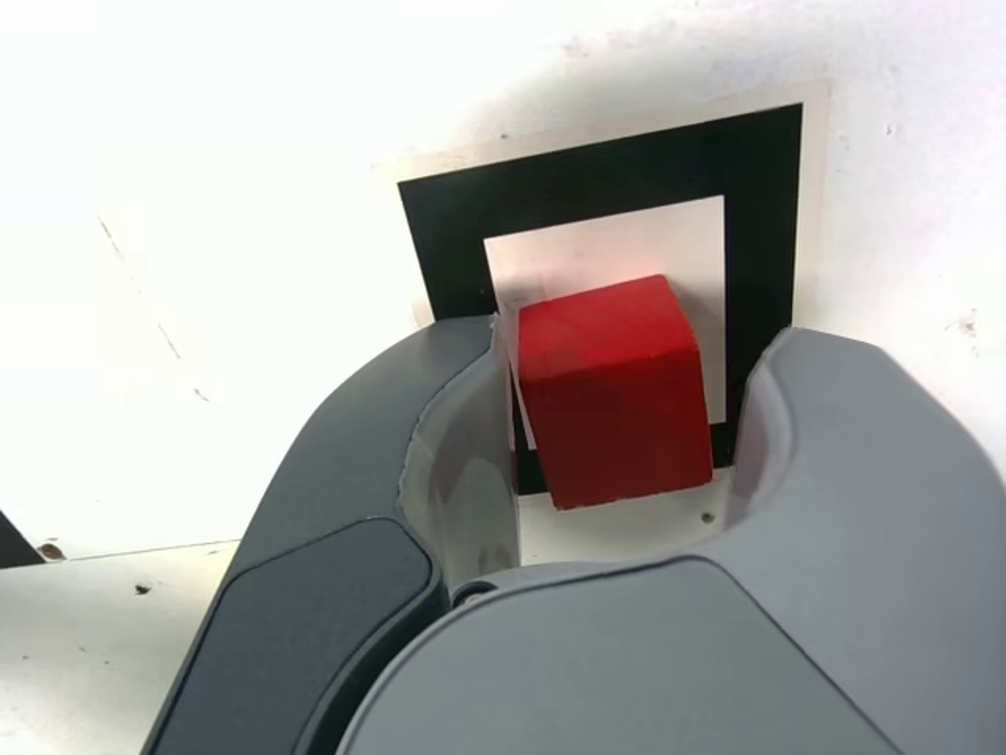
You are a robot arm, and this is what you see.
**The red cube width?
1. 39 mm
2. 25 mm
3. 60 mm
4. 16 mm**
1

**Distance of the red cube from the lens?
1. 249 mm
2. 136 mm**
2

